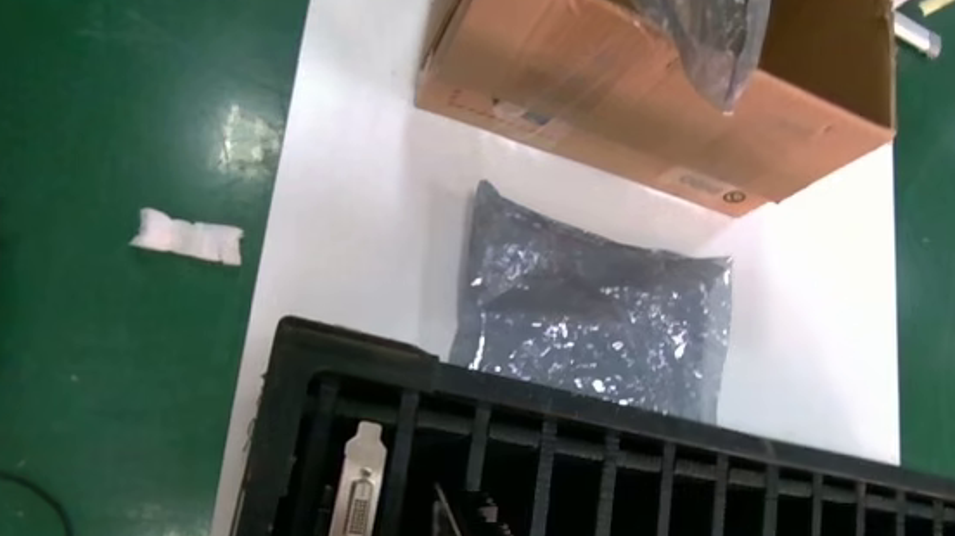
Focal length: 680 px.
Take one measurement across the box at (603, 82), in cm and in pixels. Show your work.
Actual size ≈ 33.8 cm
Edge pixels: (419, 82), (893, 82)
Apparent size = 893 − 419 = 474 px
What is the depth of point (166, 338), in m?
1.002
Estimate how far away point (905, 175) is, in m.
1.881
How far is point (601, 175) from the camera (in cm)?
56.3
